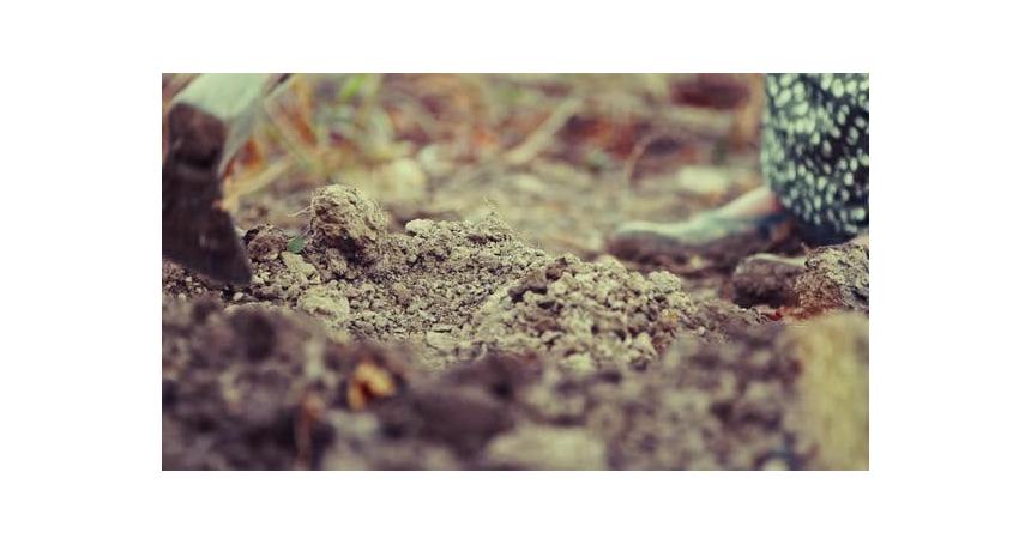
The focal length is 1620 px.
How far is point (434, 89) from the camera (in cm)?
199.6
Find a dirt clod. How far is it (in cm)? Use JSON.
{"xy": [348, 222], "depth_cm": 154.2}
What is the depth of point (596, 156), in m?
2.037
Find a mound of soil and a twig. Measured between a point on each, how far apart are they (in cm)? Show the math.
Mound of soil: pixel (457, 290), depth ≈ 154.4 cm
Twig: pixel (543, 133), depth ≈ 206.2 cm
Gap in the image plane ≈ 21.5 cm
Depth gap = 206.2 − 154.4 = 51.8 cm
Straight-line distance = √(gap in the image plane² + depth gap²) = √(21.5² + 51.8²) = 56.1 cm
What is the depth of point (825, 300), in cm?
157.1
